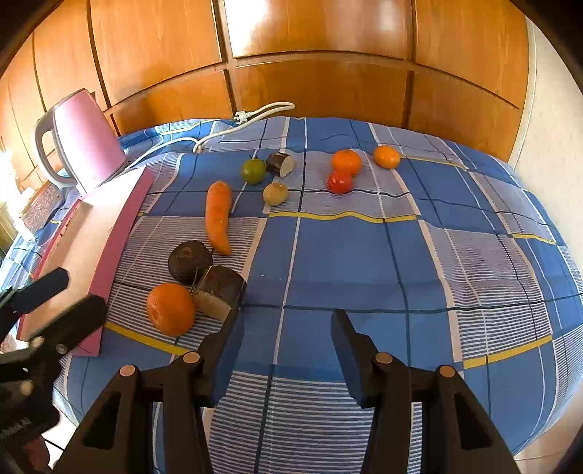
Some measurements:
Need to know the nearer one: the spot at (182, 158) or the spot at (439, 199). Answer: the spot at (439, 199)
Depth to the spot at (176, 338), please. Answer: 151 mm
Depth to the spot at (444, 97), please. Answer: 315 mm
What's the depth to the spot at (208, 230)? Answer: 209 mm
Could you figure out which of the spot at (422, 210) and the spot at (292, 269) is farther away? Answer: the spot at (422, 210)
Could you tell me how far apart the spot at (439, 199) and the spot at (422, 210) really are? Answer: 51 mm
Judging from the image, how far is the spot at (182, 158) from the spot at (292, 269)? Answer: 282 mm
